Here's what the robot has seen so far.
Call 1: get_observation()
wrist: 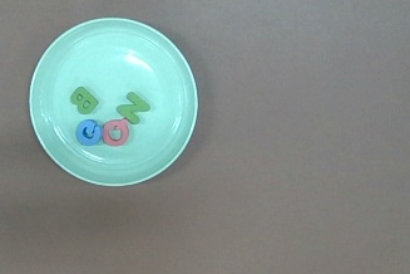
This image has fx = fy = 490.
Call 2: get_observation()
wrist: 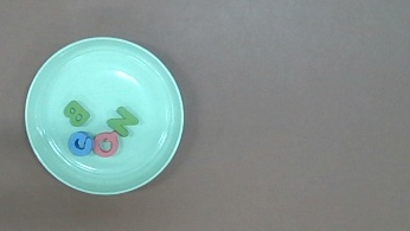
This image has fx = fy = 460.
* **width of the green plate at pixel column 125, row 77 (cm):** 19.9
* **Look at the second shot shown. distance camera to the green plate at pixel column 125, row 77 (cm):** 58.2
